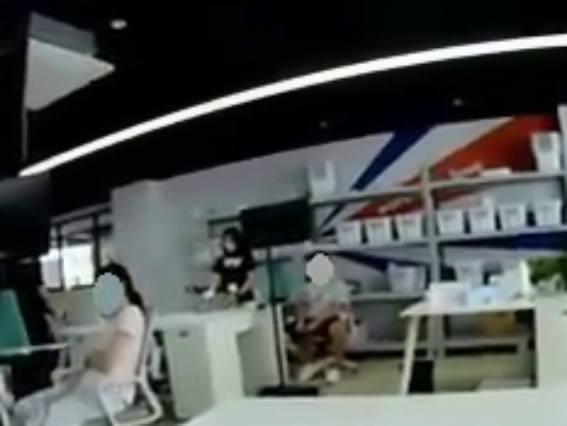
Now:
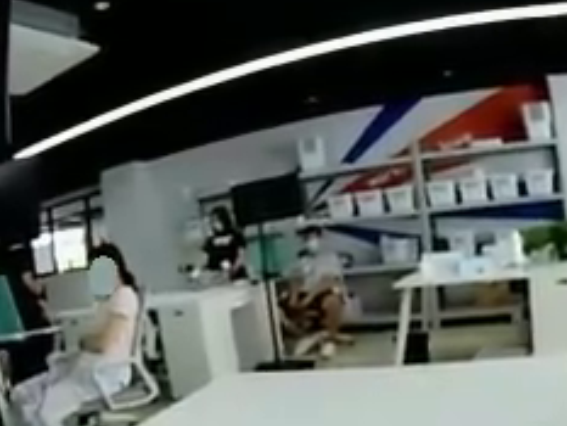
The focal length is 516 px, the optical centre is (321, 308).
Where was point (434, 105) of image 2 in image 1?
[444, 134]
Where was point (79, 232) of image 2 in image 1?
[86, 249]
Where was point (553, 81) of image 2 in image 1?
[563, 112]
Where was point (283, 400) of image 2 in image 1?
[286, 425]
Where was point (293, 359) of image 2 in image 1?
[297, 384]
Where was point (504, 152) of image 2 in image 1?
[514, 182]
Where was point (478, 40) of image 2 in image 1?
[489, 69]
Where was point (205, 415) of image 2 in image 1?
out of view
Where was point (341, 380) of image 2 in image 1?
[345, 407]
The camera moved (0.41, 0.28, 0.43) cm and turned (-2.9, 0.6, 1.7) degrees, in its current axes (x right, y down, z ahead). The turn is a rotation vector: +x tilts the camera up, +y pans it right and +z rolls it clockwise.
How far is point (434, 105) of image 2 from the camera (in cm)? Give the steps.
Match in image 1: (444, 134)
Lens distortion: too large to triangulate
Depth ≈ 522.4 cm
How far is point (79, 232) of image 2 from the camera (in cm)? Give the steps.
Match in image 1: (86, 249)
Lens distortion: too large to triangulate
Depth ≈ 565.7 cm
